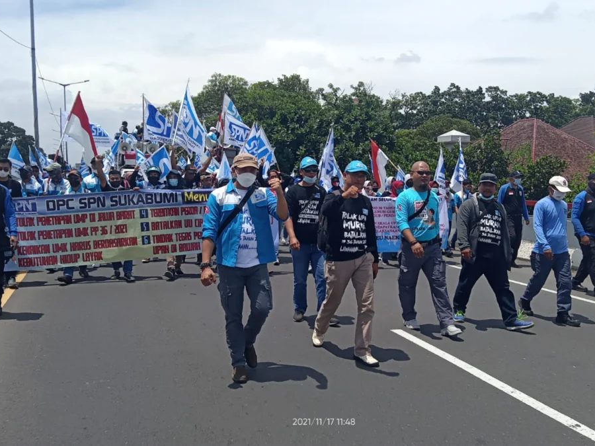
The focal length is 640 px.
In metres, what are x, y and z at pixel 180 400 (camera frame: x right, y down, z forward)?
(-0.87, 1.32, 4.81)

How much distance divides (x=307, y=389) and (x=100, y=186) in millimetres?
7659

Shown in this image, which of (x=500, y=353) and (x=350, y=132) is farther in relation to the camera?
(x=350, y=132)

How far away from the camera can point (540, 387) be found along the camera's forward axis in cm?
508

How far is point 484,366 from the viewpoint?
5.65 m

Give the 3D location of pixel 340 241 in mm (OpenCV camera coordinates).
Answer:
(397, 169, 5856)

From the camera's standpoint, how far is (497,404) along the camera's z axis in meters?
4.69

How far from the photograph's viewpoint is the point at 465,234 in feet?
23.4

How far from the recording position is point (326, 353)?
20.0 ft

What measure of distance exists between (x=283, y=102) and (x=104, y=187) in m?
27.1

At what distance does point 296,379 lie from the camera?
5.29 m

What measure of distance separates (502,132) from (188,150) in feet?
111

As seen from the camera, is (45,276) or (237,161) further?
(45,276)

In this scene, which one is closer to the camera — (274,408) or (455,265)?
(274,408)

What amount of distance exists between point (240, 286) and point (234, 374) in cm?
71

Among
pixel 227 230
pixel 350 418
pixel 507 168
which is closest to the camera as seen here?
pixel 350 418

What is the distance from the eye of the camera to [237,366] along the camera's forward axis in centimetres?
521

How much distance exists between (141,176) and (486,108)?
56989 millimetres

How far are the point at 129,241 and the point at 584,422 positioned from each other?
770 centimetres

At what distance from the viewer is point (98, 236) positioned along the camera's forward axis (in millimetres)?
10184

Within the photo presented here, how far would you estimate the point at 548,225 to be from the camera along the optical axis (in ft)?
24.8

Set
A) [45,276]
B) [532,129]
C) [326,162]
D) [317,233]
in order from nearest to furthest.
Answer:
[317,233] → [45,276] → [326,162] → [532,129]

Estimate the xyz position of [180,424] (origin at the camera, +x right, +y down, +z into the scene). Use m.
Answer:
(-0.79, 1.35, 4.34)
